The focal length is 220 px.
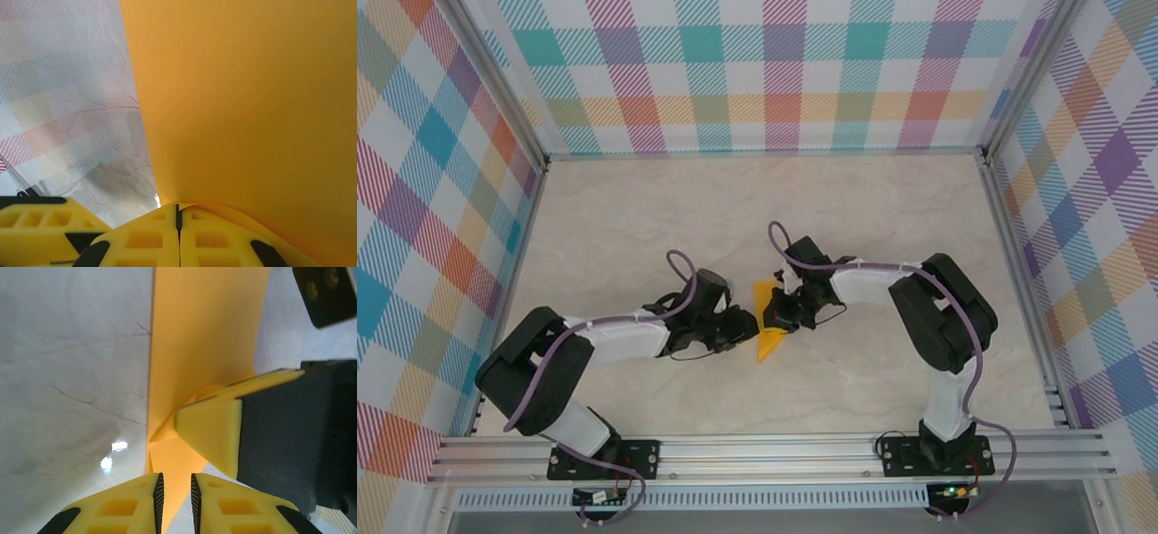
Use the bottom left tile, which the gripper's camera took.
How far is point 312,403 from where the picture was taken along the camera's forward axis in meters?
0.082

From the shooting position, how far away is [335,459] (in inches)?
3.40

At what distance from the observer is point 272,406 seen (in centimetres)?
8.4

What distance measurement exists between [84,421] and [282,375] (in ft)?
0.294

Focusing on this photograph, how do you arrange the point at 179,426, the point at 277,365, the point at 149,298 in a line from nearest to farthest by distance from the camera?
the point at 149,298 < the point at 179,426 < the point at 277,365

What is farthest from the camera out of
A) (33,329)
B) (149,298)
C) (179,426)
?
(179,426)

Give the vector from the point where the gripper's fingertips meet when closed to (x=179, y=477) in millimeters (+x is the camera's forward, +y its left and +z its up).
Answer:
(45, -2, -13)

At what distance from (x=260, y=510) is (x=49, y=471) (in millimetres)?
75

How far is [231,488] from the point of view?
0.239 feet

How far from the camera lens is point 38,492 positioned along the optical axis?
0.270ft

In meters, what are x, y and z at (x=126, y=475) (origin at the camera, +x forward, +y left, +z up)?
(0.109, 0.024, -0.037)

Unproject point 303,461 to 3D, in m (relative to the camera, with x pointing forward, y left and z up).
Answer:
(0.085, -0.050, -0.024)

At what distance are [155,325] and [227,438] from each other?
2.33 inches

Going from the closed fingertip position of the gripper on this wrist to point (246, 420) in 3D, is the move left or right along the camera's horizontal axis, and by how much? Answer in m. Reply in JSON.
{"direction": "right", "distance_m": 0.027}

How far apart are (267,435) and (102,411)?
0.224 ft

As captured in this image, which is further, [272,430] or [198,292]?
[198,292]

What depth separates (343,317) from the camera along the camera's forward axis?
0.338ft

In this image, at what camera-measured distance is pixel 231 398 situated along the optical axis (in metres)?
0.093

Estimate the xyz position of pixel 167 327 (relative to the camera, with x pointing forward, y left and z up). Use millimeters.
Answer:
(104, 4, 35)

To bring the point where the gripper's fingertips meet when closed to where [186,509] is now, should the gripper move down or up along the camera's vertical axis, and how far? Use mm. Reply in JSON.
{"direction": "down", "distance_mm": 41}

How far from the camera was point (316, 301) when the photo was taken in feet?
0.370

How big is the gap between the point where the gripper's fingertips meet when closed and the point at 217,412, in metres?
0.035

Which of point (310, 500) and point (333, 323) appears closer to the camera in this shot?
point (310, 500)

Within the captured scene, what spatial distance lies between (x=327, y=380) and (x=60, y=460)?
4.16 inches

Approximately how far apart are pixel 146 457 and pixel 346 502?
0.298 feet

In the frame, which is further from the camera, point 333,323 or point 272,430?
point 333,323

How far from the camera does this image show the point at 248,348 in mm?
157
